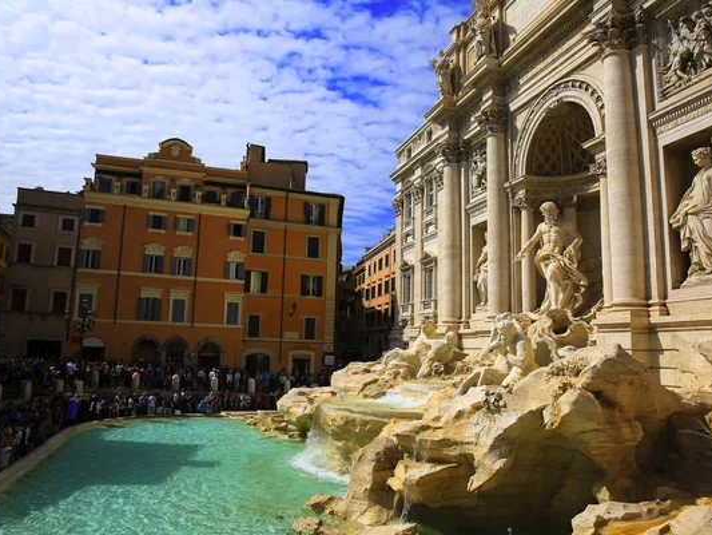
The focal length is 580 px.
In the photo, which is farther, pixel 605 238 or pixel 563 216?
pixel 563 216

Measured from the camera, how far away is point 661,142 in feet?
45.8

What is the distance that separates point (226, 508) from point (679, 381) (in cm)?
987

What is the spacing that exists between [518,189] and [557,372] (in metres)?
12.1

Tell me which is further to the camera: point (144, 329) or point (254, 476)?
point (144, 329)

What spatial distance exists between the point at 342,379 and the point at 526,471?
10.5 metres

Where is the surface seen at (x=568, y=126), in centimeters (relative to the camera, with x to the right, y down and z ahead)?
(723, -480, 1967)

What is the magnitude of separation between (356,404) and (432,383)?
8.46 feet

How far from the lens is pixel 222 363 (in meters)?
33.7

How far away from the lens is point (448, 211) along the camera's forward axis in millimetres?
24795

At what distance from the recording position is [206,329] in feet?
110

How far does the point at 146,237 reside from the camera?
33.8 metres

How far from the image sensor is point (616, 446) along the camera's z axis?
8537 mm

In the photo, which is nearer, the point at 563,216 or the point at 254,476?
the point at 254,476

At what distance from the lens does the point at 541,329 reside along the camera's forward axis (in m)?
15.9

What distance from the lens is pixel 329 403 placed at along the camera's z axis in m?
15.0

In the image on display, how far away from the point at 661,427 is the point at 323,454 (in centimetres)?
782

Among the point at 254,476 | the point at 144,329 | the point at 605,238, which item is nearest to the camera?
the point at 254,476

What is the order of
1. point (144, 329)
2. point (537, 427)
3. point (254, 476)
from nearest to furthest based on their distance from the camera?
1. point (537, 427)
2. point (254, 476)
3. point (144, 329)

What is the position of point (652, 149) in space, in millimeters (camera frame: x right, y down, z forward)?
(7311, -2913, 14220)

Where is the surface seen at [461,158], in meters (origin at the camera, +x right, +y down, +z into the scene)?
(4.50, -4.63, 24.66)

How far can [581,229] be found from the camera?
19778 mm

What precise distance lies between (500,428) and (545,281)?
1230 cm
